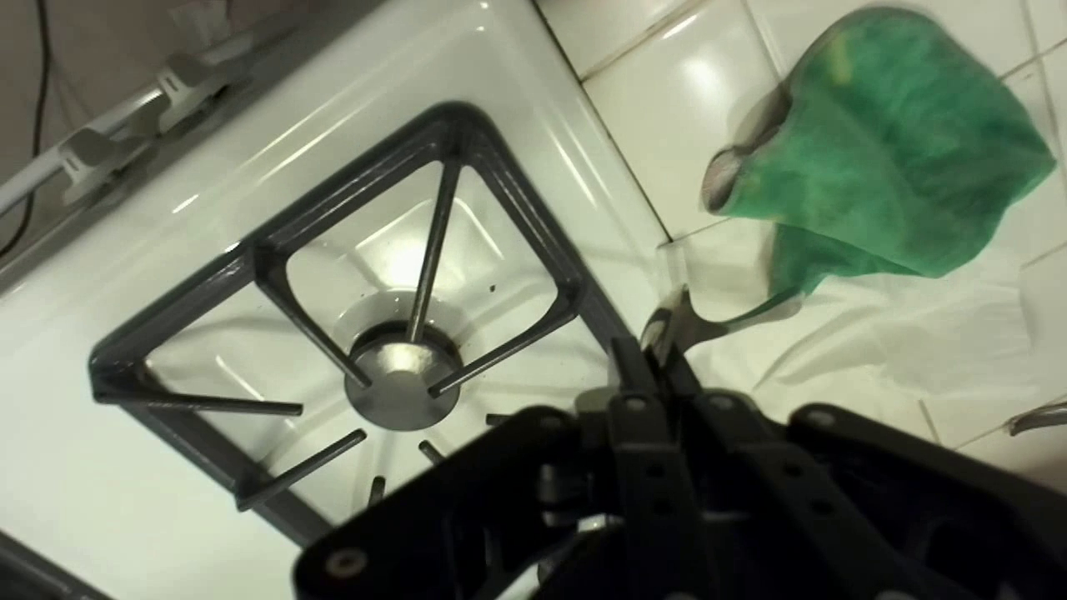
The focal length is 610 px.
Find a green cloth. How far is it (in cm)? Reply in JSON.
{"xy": [905, 152], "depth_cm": 30.3}
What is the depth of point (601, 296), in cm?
34.0
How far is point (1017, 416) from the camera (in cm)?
38.7
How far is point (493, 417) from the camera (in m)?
0.374
